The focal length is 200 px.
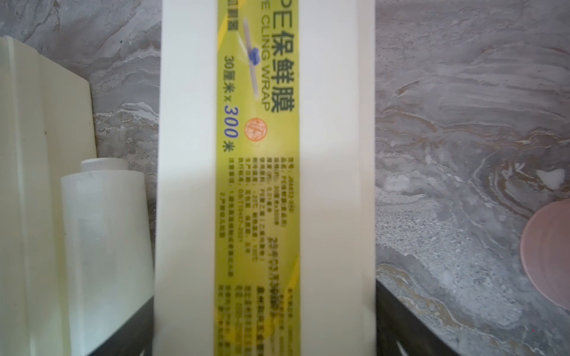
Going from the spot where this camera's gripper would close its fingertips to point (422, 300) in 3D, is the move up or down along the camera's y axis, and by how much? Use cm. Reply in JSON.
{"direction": "down", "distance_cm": 6.3}

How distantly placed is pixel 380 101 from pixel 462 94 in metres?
0.078

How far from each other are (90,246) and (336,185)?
0.225 metres

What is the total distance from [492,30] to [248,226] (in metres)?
0.309

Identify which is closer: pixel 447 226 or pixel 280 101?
pixel 280 101

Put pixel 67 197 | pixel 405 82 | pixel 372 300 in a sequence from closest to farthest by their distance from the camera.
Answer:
pixel 372 300 → pixel 67 197 → pixel 405 82

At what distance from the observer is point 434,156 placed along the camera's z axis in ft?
0.660

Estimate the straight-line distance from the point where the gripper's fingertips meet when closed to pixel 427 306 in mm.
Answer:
190

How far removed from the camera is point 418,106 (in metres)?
0.206

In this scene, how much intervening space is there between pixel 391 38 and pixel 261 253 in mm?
257

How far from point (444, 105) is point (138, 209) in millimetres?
323

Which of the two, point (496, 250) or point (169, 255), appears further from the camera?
point (496, 250)

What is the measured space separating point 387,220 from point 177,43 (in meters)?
0.218

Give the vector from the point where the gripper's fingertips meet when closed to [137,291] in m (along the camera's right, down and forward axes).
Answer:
(-0.128, 0.051, 0.091)

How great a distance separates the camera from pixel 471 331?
0.186 metres

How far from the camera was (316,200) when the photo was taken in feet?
0.235

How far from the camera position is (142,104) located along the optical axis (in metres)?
0.256

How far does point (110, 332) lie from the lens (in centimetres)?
18.0

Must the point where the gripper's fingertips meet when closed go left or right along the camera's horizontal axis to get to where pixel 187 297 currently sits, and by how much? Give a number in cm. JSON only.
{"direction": "left", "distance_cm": 3.2}

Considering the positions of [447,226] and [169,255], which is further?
[447,226]

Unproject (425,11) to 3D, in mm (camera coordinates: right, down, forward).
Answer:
(164, -165, 214)

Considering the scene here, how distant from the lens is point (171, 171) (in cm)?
7.5

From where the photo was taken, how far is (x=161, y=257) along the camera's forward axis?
73 millimetres

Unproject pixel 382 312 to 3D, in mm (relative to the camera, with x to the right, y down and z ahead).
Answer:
(41, 48, 75)

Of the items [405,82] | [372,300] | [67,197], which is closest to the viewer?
[372,300]

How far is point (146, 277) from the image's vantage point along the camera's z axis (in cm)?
19.2

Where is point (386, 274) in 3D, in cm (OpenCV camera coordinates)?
(11.3, 9.3, 19.9)
